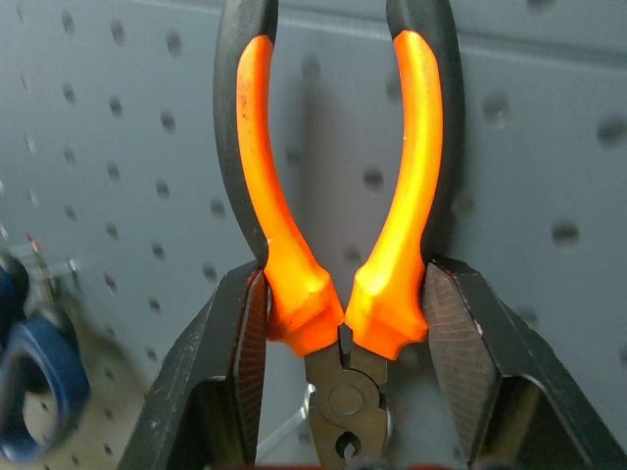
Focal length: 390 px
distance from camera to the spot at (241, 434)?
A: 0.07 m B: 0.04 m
A
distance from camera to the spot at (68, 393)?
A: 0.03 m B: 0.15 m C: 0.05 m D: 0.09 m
B
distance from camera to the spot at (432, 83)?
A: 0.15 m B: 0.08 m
B
